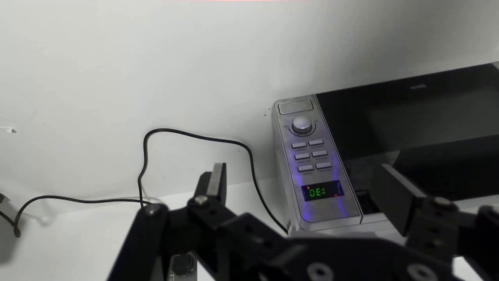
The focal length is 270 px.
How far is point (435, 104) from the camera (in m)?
0.436
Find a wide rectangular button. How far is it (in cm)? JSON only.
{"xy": [322, 165], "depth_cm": 39.4}
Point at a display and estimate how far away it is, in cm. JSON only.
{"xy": [326, 189], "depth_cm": 37.0}
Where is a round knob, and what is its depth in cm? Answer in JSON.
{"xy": [302, 122], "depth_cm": 43.6}
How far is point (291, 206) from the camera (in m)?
0.381
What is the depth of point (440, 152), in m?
0.382
